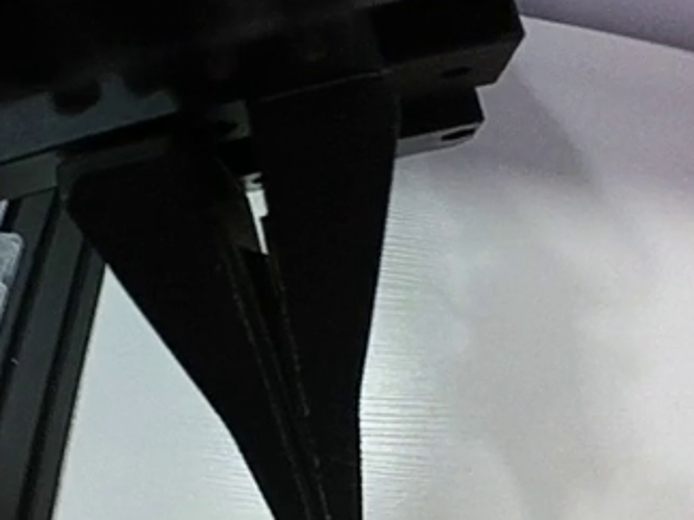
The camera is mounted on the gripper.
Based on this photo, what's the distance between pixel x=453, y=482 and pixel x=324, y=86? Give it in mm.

349 mm

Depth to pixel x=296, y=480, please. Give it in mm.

112 mm

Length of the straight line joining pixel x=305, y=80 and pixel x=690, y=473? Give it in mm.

441 mm

